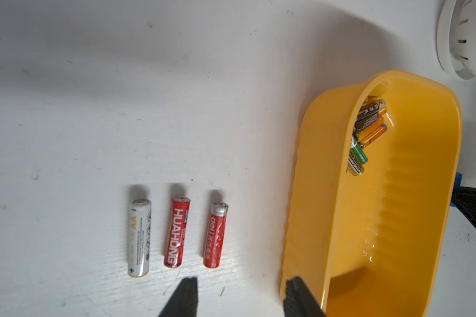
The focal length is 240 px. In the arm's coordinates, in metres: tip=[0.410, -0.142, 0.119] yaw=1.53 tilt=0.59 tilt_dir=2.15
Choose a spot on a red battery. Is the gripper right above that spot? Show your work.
Red battery: at (218, 210)
Spot straight below the gripper: (182, 208)
Gap right in the picture ≈ 0.027 m
Gap up in the picture ≈ -0.007 m
Picture right, in the arm's axes = (cos(yaw), sin(yaw)) = (cos(1.53), sin(1.53)) = (0.041, 0.999)
Picture up, in the arm's axes = (-sin(yaw), cos(yaw)) = (-0.999, 0.041)
Move = gap right × picture right + gap up × picture up = 0.027 × (0.041, 0.999) + (-0.007) × (-0.999, 0.041) = (0.008, 0.027) m
Target = tip + move = (0.410, -0.142) + (0.008, 0.027) = (0.418, -0.115) m
Length of the move = √(0.008² + 0.027²) = 0.028 m
Lined up (within 0.02 m)? 0.028 ≥ 0.02, so no
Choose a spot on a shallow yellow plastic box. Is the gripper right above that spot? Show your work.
Shallow yellow plastic box: at (366, 223)
Spot straight below the gripper: (182, 208)
Gap right in the picture ≈ 0.215 m
Gap up in the picture ≈ -0.058 m
Picture right, in the arm's axes = (cos(yaw), sin(yaw)) = (cos(1.53), sin(1.53)) = (0.041, 0.999)
Picture up, in the arm's axes = (-sin(yaw), cos(yaw)) = (-0.999, 0.041)
Move = gap right × picture right + gap up × picture up = 0.215 × (0.041, 0.999) + (-0.058) × (-0.999, 0.041) = (0.067, 0.212) m
Target = tip + move = (0.410, -0.142) + (0.067, 0.212) = (0.477, 0.070) m
Length of the move = √(0.067² + 0.212²) = 0.222 m
Lined up (within 0.02 m)? 0.222 ≥ 0.02, so no
